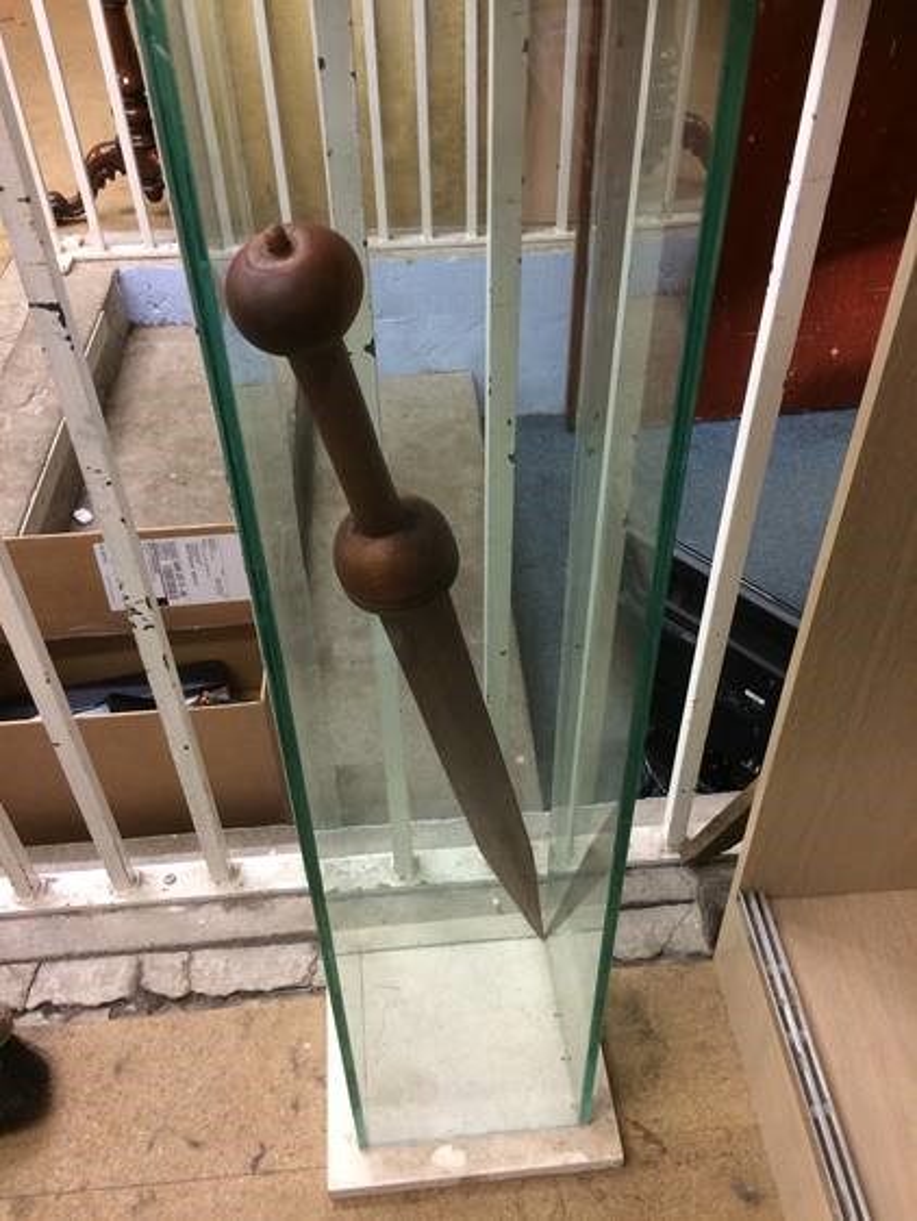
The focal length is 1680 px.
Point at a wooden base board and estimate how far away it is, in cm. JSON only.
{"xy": [461, 1150], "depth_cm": 145.8}
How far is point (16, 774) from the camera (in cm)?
196.4
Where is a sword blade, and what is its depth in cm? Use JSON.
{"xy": [468, 741], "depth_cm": 122.9}
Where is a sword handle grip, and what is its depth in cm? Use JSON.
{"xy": [309, 333], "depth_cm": 92.6}
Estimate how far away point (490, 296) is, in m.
1.162
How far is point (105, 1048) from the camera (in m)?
1.544
